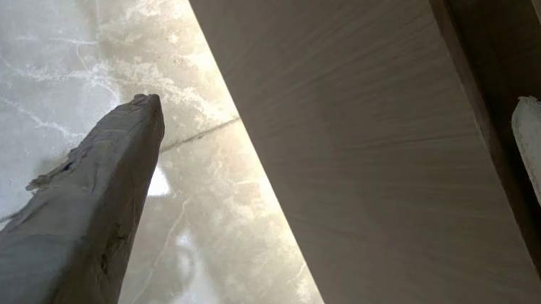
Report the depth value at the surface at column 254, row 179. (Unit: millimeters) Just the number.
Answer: 578
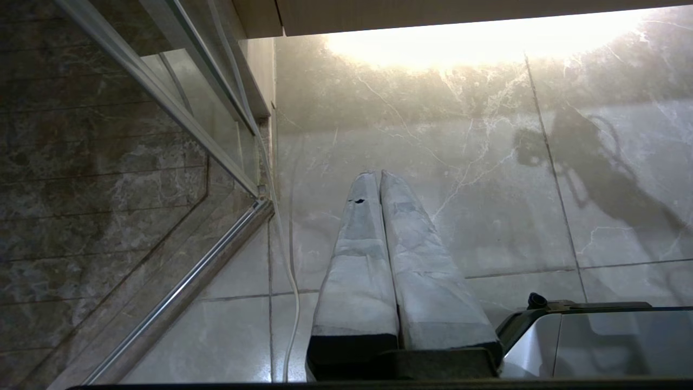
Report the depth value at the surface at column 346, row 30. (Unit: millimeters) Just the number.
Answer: 535
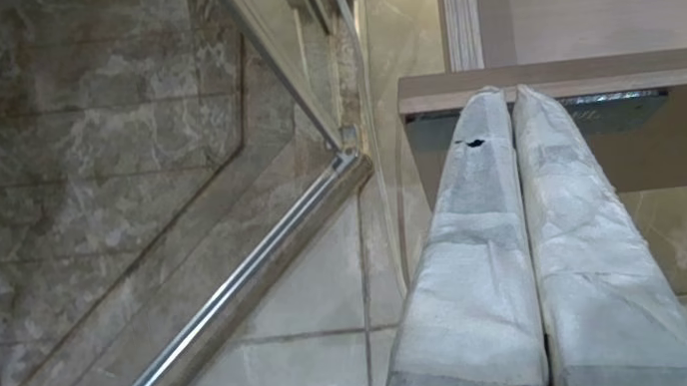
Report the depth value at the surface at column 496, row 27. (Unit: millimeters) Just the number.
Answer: 432
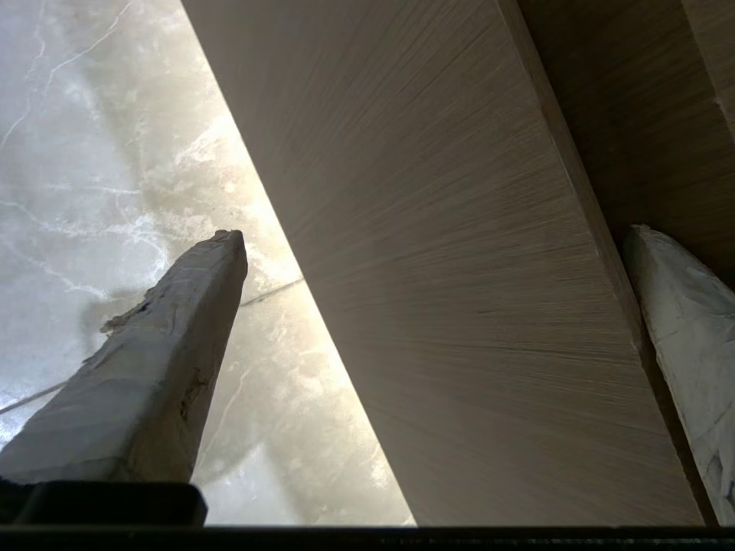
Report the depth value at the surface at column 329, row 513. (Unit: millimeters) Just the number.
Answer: 521
